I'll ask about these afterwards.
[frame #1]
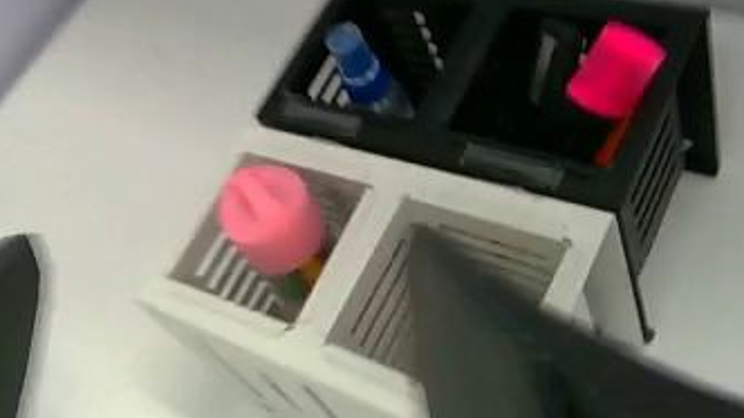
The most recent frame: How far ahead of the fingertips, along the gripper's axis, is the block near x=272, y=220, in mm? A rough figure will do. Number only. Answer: 136
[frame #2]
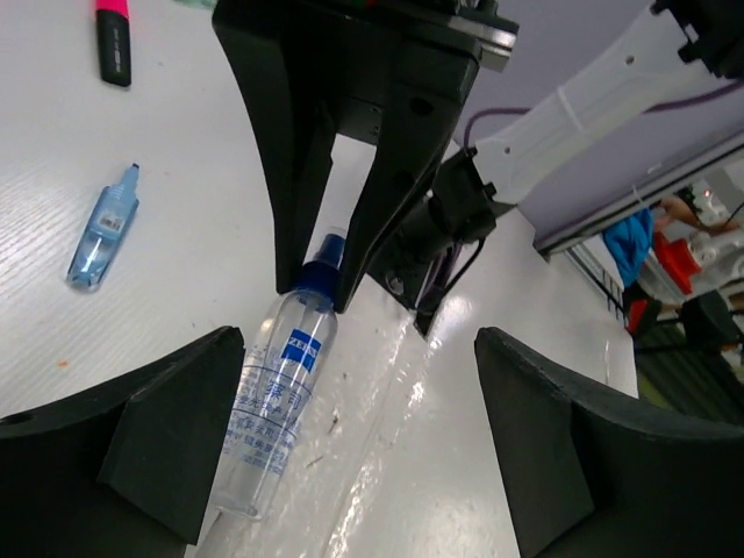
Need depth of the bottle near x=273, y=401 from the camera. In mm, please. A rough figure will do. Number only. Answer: 165
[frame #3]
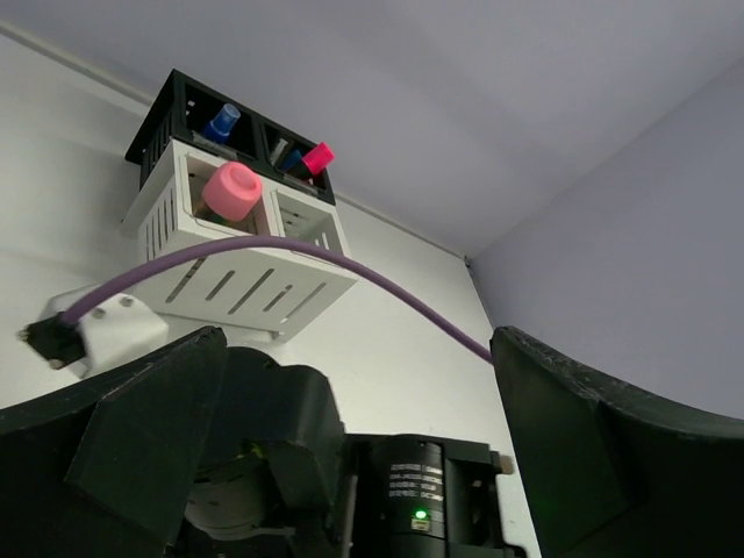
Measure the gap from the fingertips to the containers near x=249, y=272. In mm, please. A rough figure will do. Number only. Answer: 277
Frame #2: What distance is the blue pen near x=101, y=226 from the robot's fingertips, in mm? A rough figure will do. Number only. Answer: 269
